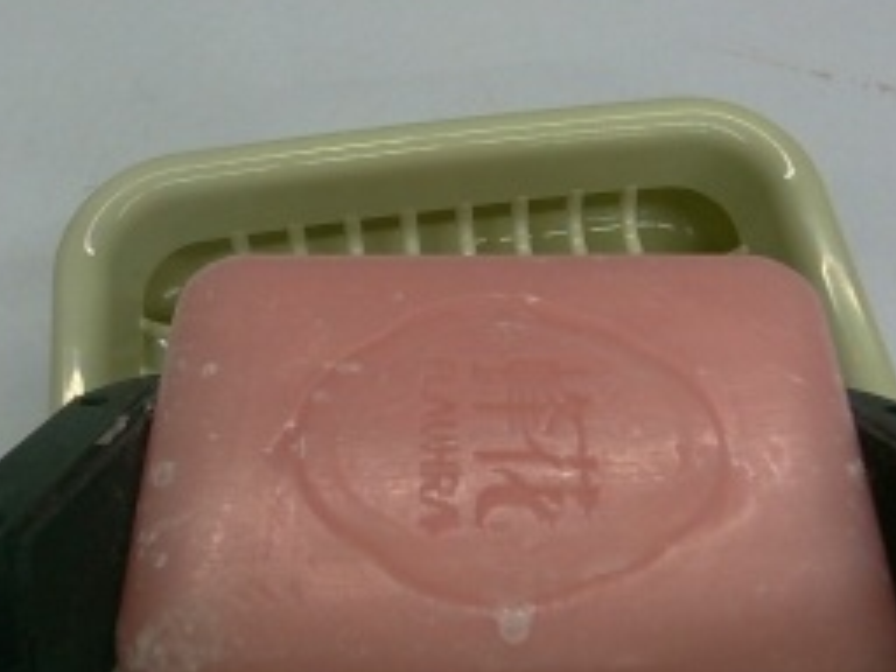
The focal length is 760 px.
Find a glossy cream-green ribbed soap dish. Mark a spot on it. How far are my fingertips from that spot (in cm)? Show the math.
Where the fingertips would meet: at (471, 425), depth ≈ 11.4 cm
Glossy cream-green ribbed soap dish: at (782, 180), depth ≈ 12.1 cm
Forward = object depth - fingertip depth = 12.1 - 11.4 = 0.7 cm
Right of the fingertips ≈ 5.1 cm
Down from the fingertips ≈ -3.9 cm
Straight-line distance = sqrt(forward^2 + right^2 + down^2) = sqrt(0.7^2 + 5.1^2 + (-3.9)^2) = 6.5 cm
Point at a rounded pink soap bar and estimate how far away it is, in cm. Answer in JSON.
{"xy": [512, 495], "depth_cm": 7.3}
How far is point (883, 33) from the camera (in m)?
0.17
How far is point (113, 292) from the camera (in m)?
0.12
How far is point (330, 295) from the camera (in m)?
0.09
